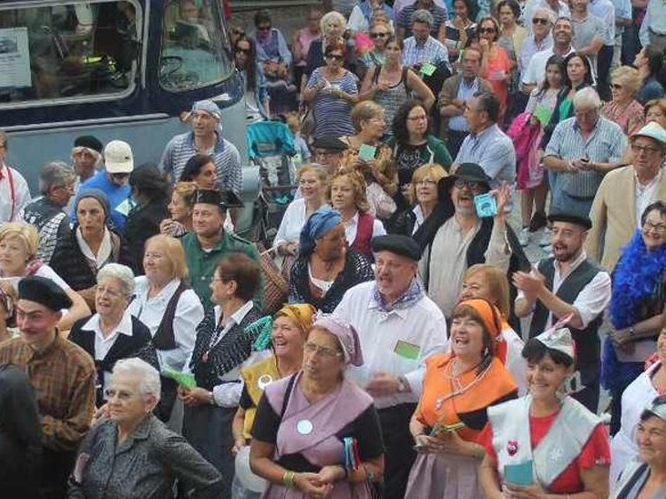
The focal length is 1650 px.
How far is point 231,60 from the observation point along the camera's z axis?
45.2 feet

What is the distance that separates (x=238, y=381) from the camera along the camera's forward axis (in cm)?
809

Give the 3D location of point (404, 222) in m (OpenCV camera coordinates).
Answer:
(0.48, -0.18, 10.94)

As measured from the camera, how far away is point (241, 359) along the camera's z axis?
8.11 metres

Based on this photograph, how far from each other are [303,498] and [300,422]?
0.33 meters

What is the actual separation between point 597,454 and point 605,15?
11.6 m

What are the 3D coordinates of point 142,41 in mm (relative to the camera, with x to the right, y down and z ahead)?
(-1484, -1622, 12877)

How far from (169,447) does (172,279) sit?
2.07 m

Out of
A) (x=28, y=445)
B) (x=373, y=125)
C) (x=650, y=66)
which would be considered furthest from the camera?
(x=650, y=66)

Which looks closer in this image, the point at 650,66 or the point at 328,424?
the point at 328,424

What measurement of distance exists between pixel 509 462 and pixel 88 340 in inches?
96.3

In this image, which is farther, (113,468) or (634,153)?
(634,153)

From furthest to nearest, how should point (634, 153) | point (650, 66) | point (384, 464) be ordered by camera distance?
point (650, 66) → point (634, 153) → point (384, 464)

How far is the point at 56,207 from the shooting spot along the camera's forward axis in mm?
10764

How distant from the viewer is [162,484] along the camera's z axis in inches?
270

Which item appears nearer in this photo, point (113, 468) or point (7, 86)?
point (113, 468)

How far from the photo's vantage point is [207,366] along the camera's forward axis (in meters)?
8.17

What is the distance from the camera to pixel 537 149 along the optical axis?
1413cm

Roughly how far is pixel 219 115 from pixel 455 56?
5.97 metres

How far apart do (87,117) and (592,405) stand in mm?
5577

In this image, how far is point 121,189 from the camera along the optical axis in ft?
37.2

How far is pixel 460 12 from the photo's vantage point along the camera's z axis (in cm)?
1880

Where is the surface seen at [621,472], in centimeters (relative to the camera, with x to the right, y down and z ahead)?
(125, 97, 719)
